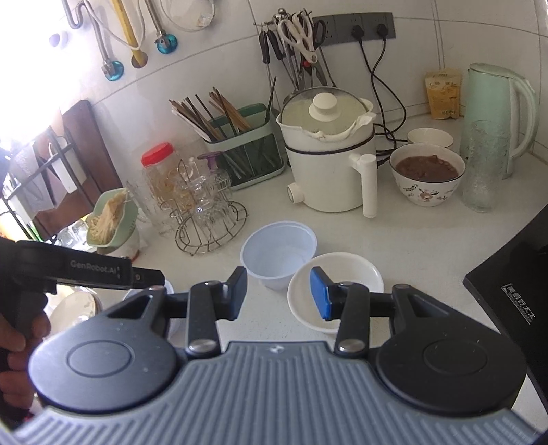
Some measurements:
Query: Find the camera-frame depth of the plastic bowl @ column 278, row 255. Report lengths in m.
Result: 0.428 m
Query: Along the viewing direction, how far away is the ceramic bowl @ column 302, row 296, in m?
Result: 0.319 m
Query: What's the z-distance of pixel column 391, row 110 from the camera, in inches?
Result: 28.3 in
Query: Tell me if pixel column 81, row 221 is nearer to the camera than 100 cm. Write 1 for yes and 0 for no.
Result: 1
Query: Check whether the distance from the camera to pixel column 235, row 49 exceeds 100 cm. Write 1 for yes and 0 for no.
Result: 0
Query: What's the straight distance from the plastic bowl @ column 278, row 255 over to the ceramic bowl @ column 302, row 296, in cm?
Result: 12.0 cm
